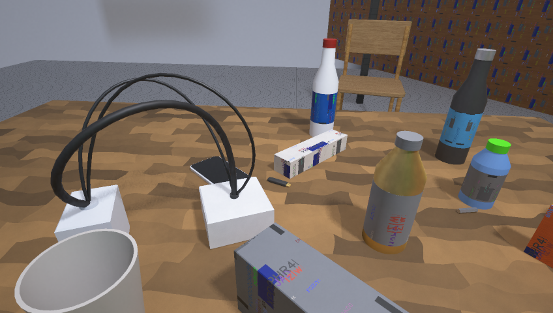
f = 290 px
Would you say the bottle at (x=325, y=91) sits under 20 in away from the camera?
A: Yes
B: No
B
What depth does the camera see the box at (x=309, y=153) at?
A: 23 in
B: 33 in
A
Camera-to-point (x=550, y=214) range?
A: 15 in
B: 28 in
A
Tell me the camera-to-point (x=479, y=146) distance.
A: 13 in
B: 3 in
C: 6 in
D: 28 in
D
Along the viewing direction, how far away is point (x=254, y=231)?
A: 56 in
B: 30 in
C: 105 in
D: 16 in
D
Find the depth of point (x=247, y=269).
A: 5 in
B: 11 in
B
